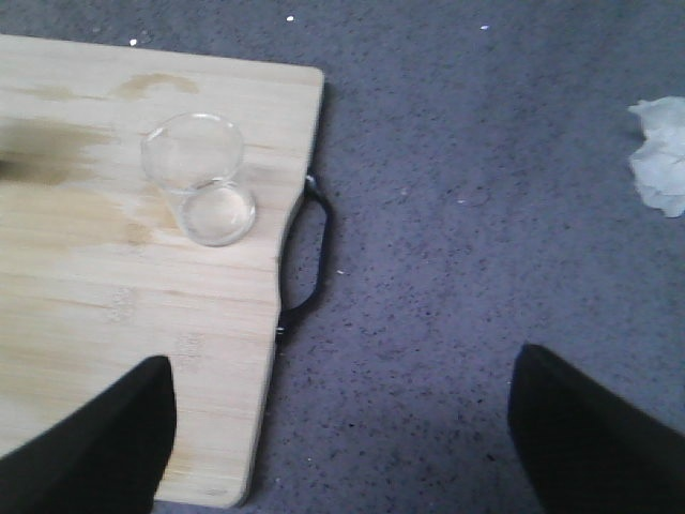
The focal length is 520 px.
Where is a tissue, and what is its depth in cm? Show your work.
Position in the image: (657, 163)
Edges: (656, 100), (656, 207)
Size in pixels = 207 − 100 = 107 px
True size ≈ 7.3 cm
Distance from the camera = focal length × true size ÷ size in pixels = 520 × 7.3 ÷ 107 = 35.5 cm
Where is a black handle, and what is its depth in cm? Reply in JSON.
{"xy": [291, 315], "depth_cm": 28.9}
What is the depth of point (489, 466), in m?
0.269
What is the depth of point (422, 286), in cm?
31.3
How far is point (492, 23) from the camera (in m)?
0.418
